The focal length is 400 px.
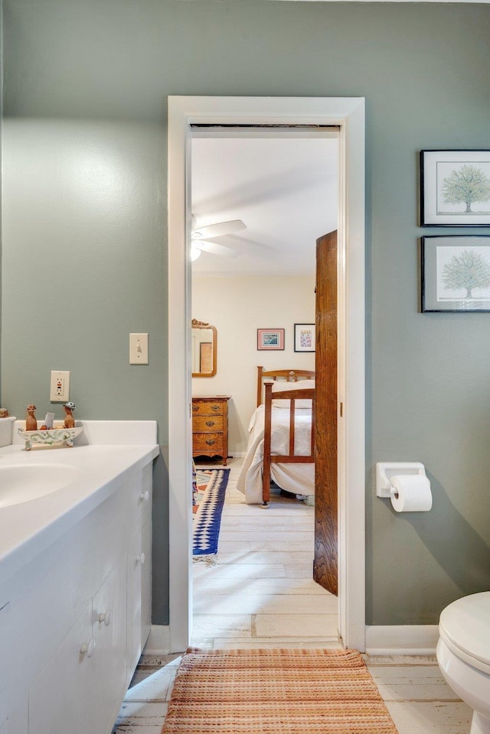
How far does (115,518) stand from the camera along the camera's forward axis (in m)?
1.15

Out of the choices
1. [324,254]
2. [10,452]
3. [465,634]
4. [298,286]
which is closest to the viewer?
[465,634]

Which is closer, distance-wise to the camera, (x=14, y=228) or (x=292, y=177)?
(x=14, y=228)

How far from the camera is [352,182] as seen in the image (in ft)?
5.16

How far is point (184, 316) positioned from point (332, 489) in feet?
3.83

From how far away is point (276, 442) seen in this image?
342 centimetres

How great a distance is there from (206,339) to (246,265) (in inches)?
44.3

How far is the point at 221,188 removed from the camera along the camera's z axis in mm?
2938

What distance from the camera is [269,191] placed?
9.75 ft

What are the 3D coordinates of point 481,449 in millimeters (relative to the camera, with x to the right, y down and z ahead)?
(954, 331, 1613)

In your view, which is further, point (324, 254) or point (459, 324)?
point (324, 254)

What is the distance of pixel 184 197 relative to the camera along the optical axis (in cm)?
157

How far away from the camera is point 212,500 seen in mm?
3438

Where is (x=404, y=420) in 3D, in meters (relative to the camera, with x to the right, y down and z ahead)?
(0.64, 0.21, 1.61)

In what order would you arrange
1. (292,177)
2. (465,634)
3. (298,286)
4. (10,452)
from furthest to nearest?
1. (298,286)
2. (292,177)
3. (10,452)
4. (465,634)

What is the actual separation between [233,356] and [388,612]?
4075 mm

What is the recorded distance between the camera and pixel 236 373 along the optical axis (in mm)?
5438

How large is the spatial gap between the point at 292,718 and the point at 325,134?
2.11 m

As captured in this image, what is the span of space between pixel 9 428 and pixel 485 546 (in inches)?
76.0

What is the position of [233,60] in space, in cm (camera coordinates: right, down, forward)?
(-4, -120, 157)

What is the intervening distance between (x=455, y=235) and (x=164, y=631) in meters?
1.94

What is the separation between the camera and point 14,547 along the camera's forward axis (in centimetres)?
61

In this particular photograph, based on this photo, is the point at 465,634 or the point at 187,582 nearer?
the point at 465,634
